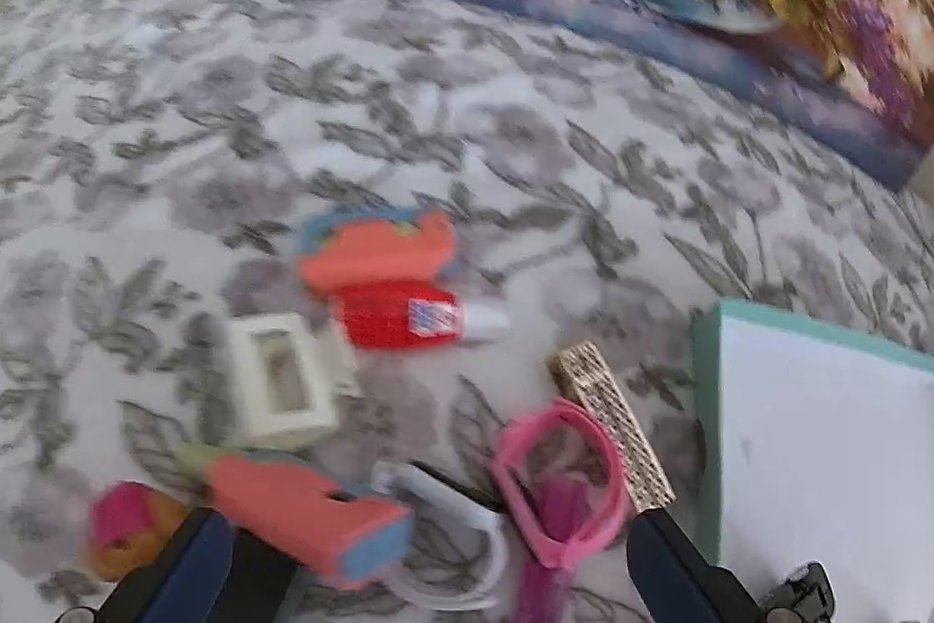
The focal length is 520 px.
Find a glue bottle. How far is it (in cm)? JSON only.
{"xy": [407, 314], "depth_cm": 21.4}
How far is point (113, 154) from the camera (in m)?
0.268
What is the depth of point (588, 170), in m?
0.276
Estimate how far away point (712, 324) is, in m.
0.214
